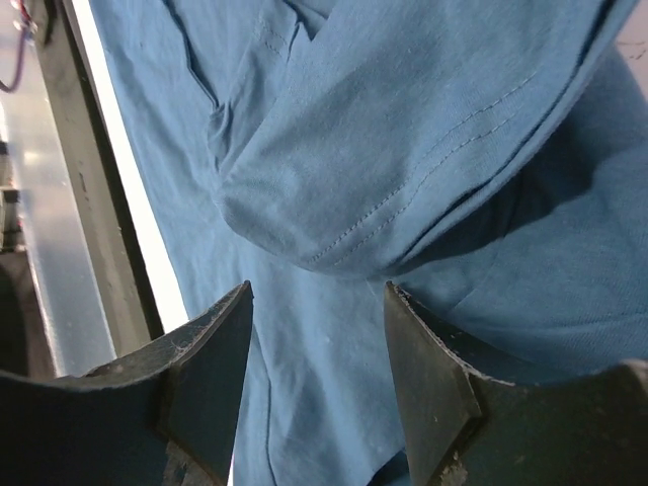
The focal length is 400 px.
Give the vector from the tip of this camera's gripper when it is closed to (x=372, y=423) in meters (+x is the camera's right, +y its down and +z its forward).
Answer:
(0.023, 0.055, 0.017)

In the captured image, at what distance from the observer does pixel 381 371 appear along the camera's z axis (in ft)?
0.53

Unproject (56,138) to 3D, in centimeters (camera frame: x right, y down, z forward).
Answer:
(-35.0, -13.9, 51.5)

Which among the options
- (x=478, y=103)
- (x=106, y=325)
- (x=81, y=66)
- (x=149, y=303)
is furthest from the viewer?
(x=106, y=325)

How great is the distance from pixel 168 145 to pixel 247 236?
6.33 inches

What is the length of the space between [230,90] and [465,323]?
154 mm

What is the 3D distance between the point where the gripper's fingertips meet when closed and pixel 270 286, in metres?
0.07

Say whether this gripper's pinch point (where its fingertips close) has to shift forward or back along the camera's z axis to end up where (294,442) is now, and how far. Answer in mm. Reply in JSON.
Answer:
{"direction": "forward", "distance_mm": 49}

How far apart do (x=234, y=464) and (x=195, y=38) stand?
0.26m

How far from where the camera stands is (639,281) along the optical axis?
0.09 m

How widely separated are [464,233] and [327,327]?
0.08 metres

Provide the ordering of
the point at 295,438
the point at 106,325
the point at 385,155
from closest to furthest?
the point at 385,155
the point at 295,438
the point at 106,325

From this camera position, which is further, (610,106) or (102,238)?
(102,238)

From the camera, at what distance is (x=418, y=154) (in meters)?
0.12

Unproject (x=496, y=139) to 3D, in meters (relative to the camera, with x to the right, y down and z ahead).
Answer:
(0.042, -0.026, 0.096)

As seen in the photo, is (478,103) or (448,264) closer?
(478,103)

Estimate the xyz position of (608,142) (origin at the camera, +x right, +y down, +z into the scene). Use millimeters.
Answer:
(68, -24, 93)

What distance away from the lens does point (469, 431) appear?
0.07m

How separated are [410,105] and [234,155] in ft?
0.38

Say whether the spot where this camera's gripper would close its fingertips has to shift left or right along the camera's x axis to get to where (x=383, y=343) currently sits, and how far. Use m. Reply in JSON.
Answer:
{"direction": "right", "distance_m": 0.026}

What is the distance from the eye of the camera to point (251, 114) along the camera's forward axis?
195 millimetres

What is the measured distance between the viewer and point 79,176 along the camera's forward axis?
18.12 inches

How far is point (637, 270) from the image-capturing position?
3.62 inches

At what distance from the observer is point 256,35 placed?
0.596 ft

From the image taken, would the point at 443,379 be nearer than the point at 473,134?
Yes

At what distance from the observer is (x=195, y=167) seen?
0.26 metres

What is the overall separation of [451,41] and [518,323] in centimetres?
8.2
